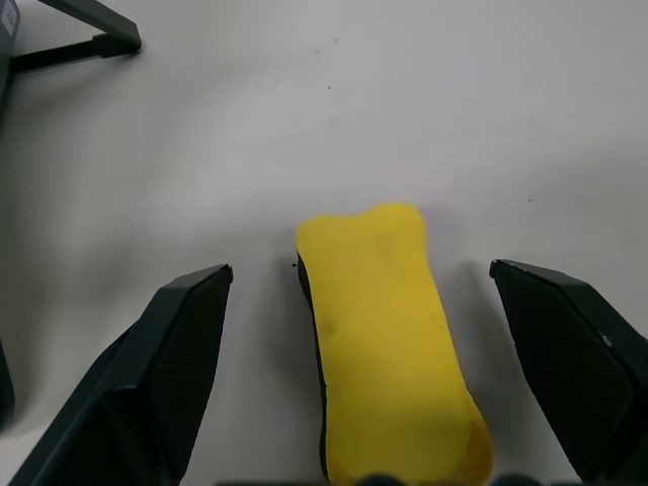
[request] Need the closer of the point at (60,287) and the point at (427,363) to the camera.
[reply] the point at (427,363)
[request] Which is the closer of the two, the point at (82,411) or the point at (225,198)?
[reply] the point at (82,411)
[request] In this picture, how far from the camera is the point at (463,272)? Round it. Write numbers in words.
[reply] eleven centimetres
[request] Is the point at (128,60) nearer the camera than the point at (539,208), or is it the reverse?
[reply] the point at (539,208)
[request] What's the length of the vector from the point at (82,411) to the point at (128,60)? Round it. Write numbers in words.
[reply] seventeen centimetres
